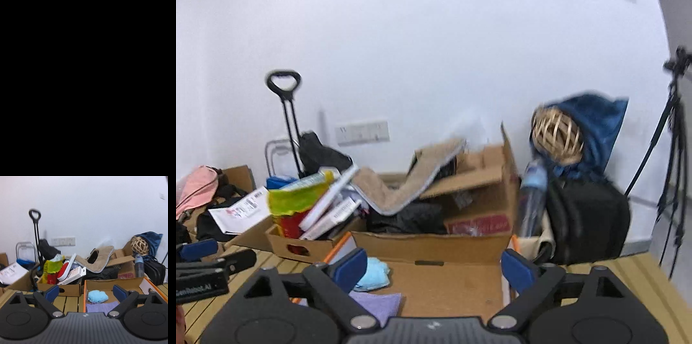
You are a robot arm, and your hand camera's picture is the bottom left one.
Question: distance camera the tan mat at <99, 260>
Give it in cm.
Answer: 62.3 centimetres.

Question: How much deeper does the wicker ball at <140, 245> sit in the image than the slatted wooden tabletop at <71, 303> (cm)?
Answer: 41.3 centimetres.

Question: From the camera's point of view, is the orange-edged cardboard box at <155, 288> more than 70 centimetres away? Write 1 for yes and 0 for no.
Answer: 0

Question: Which is farther from the spot the photo was taken from, the fluffy blue toy at <98, 296> or the point at <120, 202>?
Answer: The point at <120, 202>.

Question: Estimate how far from the lens the point at <132, 207> is. Give it in cm.
Answer: 85.6 centimetres.

Question: The purple cloth at <101, 306> — depth (cm)?
Answer: 33.2 centimetres.

